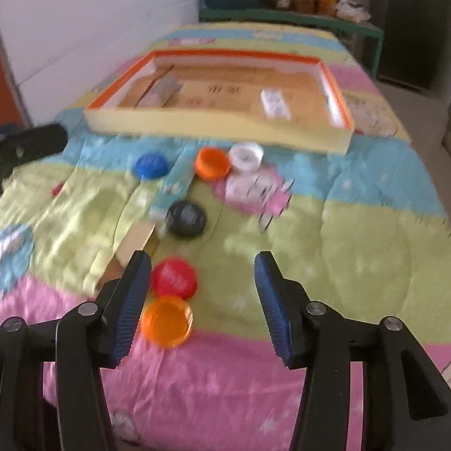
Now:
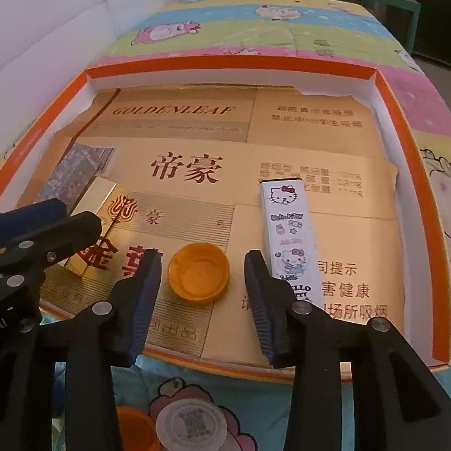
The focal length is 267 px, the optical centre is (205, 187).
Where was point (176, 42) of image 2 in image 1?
[200, 47]
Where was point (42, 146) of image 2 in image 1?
[130, 83]
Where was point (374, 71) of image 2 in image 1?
[318, 59]
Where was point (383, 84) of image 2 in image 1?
[324, 67]
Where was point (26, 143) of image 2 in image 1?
[124, 77]
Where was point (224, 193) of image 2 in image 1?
[243, 97]
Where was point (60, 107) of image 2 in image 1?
[140, 66]
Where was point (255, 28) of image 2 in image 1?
[251, 43]
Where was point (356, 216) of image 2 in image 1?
[304, 107]
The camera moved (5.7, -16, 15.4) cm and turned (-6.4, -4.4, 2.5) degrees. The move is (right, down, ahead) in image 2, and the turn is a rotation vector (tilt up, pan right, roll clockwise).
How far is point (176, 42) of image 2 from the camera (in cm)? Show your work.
In image 1: (200, 47)
Lens distortion: too large to triangulate
Depth by eye ~ 34.1 cm
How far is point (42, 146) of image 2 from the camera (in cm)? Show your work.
In image 1: (130, 83)
Lens distortion: too large to triangulate
Depth by eye ~ 21.3 cm
